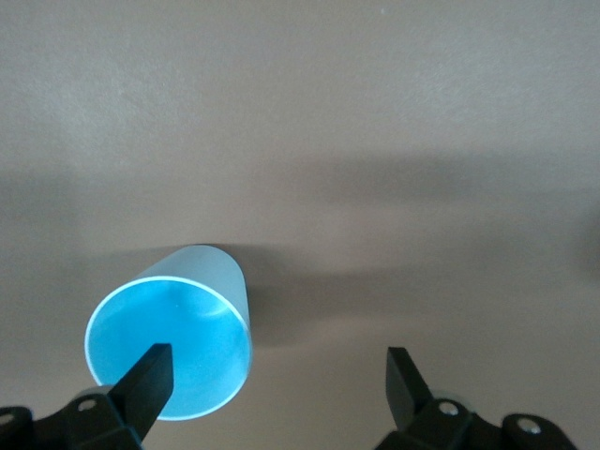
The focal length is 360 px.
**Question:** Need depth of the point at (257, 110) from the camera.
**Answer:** ~8.8 inches

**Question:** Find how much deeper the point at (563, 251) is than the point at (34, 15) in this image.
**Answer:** ~2.3 inches

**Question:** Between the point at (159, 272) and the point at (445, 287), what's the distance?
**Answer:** ~7.7 inches

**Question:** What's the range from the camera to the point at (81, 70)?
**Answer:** ~8.3 inches

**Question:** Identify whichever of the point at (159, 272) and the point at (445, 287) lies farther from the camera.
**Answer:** the point at (445, 287)

